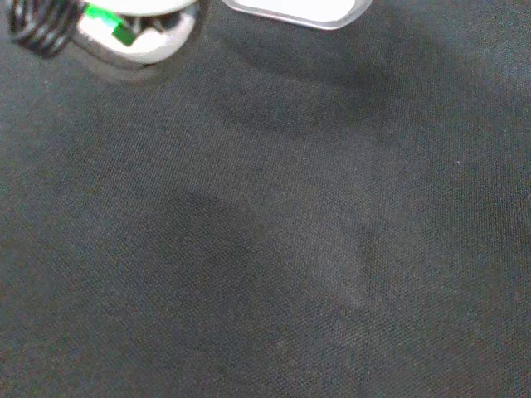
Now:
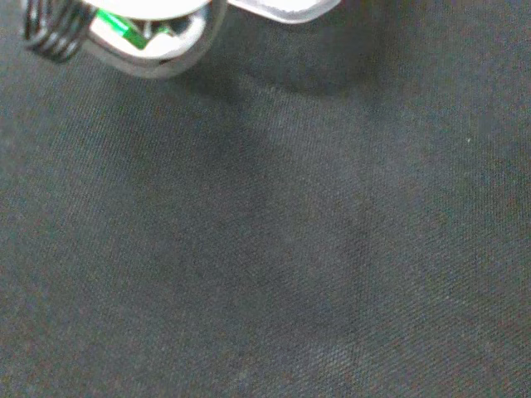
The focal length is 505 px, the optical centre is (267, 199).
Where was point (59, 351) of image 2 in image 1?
[136, 323]
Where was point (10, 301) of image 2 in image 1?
[96, 283]
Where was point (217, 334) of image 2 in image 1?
[259, 312]
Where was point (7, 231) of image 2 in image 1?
[92, 229]
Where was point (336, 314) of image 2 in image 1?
[353, 298]
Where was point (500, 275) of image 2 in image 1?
[485, 270]
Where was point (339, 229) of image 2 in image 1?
[355, 231]
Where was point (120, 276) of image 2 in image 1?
[182, 265]
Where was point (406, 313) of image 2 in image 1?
[409, 298]
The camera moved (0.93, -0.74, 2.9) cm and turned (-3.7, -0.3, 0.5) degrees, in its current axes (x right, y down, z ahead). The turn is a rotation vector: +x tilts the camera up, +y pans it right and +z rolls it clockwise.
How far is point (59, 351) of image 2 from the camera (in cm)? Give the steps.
In image 1: (136, 323)
Lens distortion: small
With the camera's turn undone = (136, 323) rotated by (3.7, 0.3, -0.5) degrees = (142, 290)
Shift in x = 142 - 59 = 83 px
Pixels from centre = 142 - 267 = -125 px
Depth = (focal length * move right - pixels from centre * move ahead) / shift = (505 * 0.93 - (-125) * 2.9) / 83 = (469.65 - (-362.5)) / 83 = 832.15 / 83 = 10.0 cm
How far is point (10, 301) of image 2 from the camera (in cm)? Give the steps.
In image 1: (96, 283)
Lens distortion: small
With the camera's turn undone = (96, 283) rotated by (3.7, 0.3, -0.5) degrees = (101, 251)
Shift in x = 101 - 10 = 91 px
Pixels from centre = 101 - 267 = -166 px
Depth = (focal length * move right - pixels from centre * move ahead) / shift = (505 * 0.93 - (-166) * 2.9) / 91 = (469.65 - (-481.4)) / 91 = 951.05 / 91 = 10.5 cm
